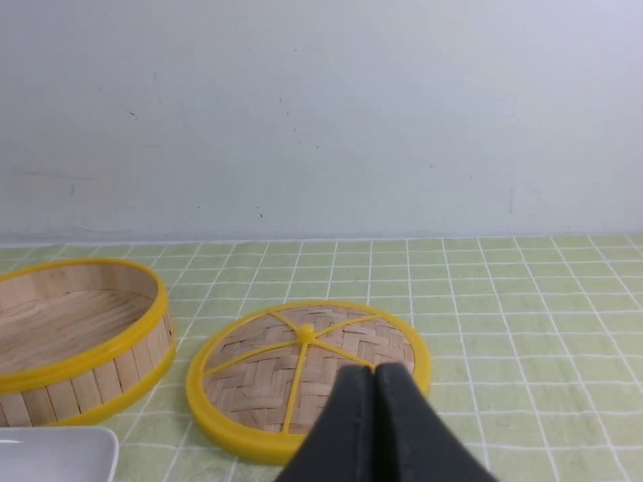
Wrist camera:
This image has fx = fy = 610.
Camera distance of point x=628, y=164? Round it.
79 cm.
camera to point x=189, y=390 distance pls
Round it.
54 cm.
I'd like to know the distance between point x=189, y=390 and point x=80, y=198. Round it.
47 cm.
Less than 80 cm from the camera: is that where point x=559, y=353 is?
Yep.
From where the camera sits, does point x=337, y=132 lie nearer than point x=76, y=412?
Nope.
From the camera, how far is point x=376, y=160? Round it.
82 cm.
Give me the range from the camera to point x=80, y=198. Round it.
90 cm.
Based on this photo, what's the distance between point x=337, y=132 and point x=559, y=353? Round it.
40 cm.
